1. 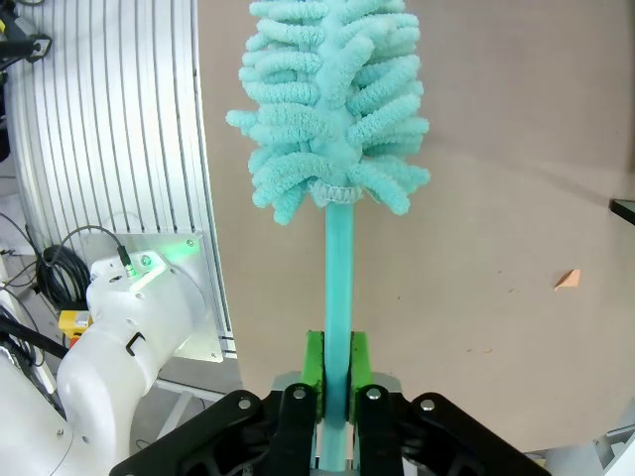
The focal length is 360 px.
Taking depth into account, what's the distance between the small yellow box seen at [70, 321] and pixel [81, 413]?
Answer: Approximately 29.0 cm.
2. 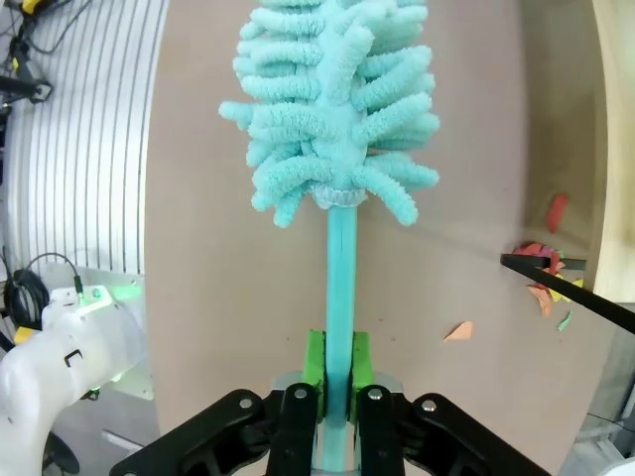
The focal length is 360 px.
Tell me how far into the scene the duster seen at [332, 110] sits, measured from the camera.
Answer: Approximately 10.1 cm.
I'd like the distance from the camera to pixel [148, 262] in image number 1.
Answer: Approximately 50.0 cm.
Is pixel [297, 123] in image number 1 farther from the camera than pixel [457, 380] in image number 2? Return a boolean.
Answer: False
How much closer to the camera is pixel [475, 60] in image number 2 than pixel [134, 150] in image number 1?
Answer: 14.8 cm.
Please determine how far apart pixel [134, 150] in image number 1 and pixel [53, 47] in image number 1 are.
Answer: Approximately 25.6 cm.
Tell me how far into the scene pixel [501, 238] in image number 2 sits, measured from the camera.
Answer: Approximately 34.0 cm.
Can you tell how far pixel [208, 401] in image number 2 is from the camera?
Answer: Approximately 40.3 cm.
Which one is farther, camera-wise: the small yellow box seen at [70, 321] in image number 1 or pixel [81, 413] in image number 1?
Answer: The small yellow box seen at [70, 321] in image number 1.
